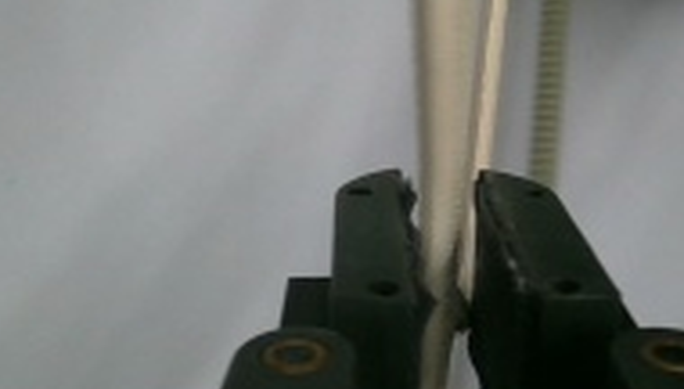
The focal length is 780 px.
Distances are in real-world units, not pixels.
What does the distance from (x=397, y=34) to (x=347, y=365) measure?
12.7 centimetres

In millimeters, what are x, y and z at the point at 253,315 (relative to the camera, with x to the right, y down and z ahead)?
(-19, 26, 167)

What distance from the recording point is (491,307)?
0.095m

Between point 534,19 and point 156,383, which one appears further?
point 534,19

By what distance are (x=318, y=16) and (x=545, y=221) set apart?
0.333 ft

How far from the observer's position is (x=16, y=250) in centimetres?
15.8

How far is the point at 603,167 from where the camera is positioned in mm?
196

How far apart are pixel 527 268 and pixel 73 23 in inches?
4.76

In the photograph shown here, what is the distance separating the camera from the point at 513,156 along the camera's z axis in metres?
0.191

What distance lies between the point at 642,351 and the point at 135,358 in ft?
0.371

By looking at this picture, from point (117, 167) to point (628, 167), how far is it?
0.409ft

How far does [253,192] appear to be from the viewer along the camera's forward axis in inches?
6.77

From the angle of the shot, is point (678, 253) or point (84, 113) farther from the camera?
point (678, 253)

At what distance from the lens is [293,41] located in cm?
18.1

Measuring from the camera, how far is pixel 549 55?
0.637 feet

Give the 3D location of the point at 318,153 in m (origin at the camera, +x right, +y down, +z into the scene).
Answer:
(-0.005, -0.009, 0.178)

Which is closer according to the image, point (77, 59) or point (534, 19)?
point (77, 59)

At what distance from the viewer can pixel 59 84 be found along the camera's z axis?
16.6cm

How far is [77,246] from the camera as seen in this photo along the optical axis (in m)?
0.161

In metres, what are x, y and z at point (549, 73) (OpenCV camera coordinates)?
(0.052, -0.030, 0.193)

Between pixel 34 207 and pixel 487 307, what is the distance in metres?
0.102
